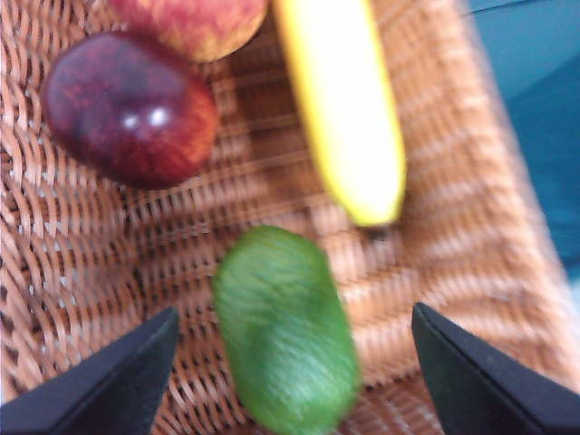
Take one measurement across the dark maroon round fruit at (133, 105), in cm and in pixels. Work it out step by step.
True size ≈ 5.4 cm
Opposite edges: (96, 168), (167, 50)
Size in pixels = √((167 − 96)² + (168 − 50)²) = 138 px
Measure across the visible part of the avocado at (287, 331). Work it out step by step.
True size ≈ 4.8 cm
Opposite edges: (225, 349), (346, 315)
Size in pixels = √((346 − 225)² + (349 − 315)²) = 126 px
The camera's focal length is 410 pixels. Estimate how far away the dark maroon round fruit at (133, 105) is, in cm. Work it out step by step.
Depth = focal length × true size ÷ size in pixels = 410 × 5.4 ÷ 138 = 16.0 cm
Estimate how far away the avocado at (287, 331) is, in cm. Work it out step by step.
Depth = focal length × true size ÷ size in pixels = 410 × 4.8 ÷ 126 = 15.6 cm
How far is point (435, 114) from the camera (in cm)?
17.9
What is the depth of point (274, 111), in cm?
21.5
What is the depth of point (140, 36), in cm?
16.0
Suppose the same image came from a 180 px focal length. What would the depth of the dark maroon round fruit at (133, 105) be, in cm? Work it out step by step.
Depth = focal length × true size ÷ size in pixels = 180 × 5.4 ÷ 138 = 7.0 cm
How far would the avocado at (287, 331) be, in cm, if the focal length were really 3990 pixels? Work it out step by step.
Depth = focal length × true size ÷ size in pixels = 3990 × 4.8 ÷ 126 = 152.0 cm
